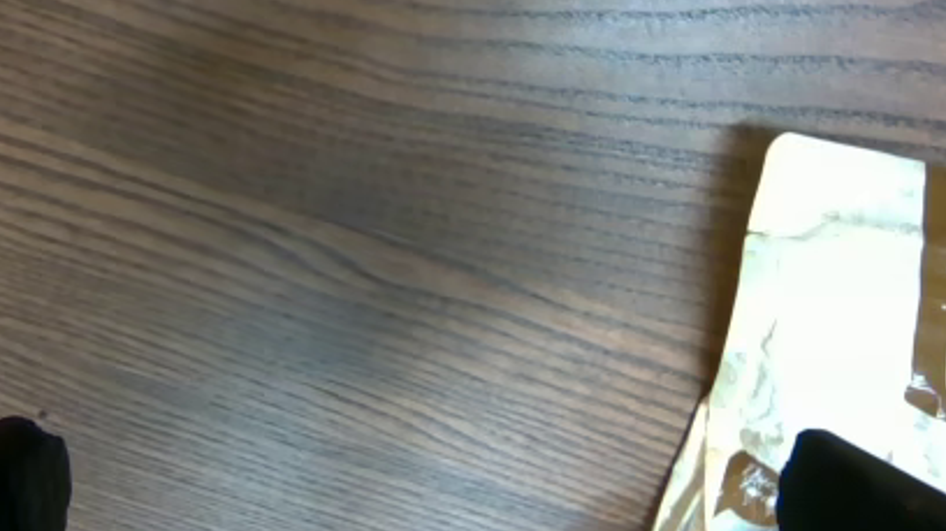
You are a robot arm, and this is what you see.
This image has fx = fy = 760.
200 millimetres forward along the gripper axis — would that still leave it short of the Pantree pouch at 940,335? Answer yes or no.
no

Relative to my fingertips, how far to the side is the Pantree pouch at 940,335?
right by 13.6 centimetres

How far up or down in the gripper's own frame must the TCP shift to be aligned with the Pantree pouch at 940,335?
down by 4.5 centimetres

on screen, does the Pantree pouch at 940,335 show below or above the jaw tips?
above

